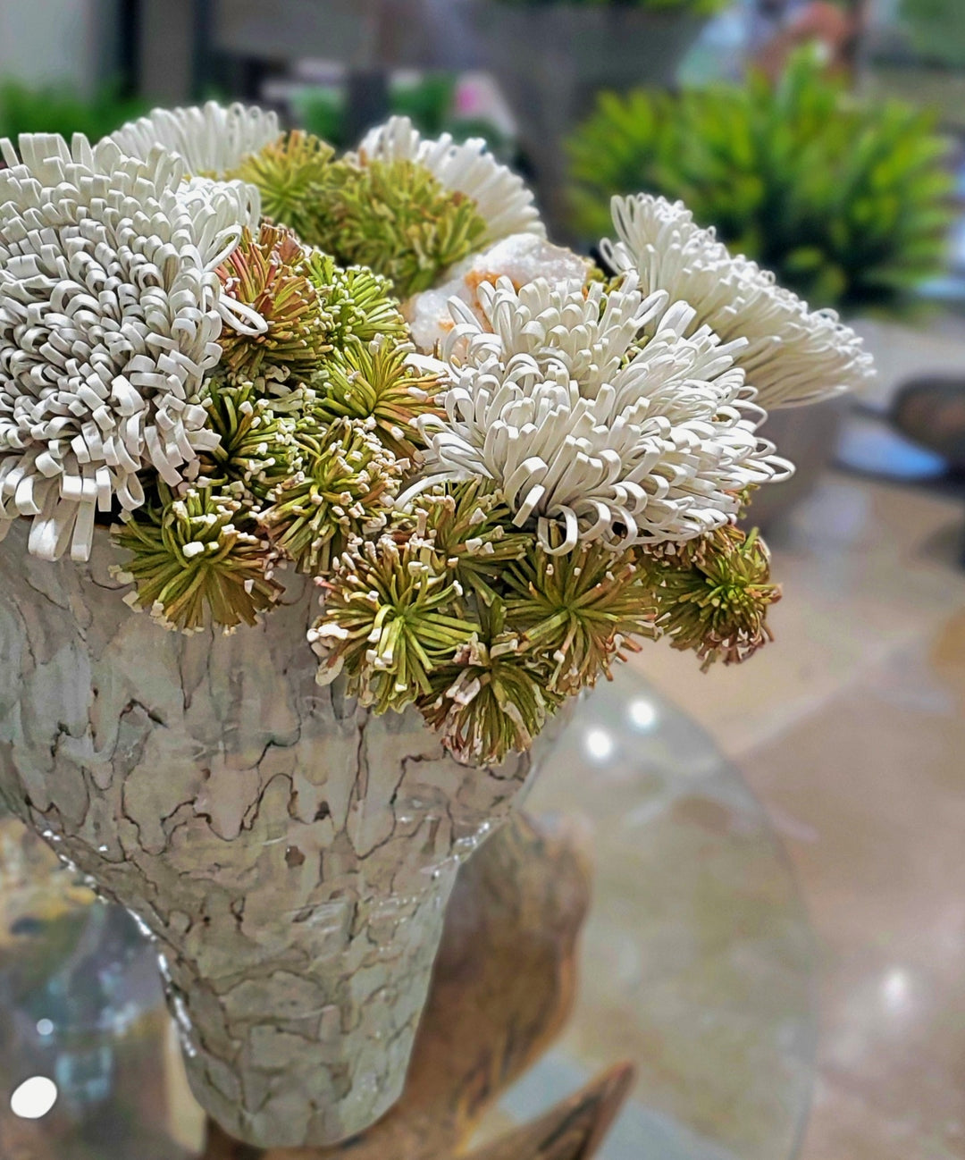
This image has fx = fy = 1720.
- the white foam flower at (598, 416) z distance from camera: 0.510 meters
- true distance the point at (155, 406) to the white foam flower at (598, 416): 0.129 meters
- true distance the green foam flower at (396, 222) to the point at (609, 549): 0.186 meters
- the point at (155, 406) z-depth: 0.501 meters
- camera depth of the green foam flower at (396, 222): 0.642 meters
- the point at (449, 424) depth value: 0.529 meters
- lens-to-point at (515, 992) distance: 0.819 meters
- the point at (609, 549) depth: 0.522 meters
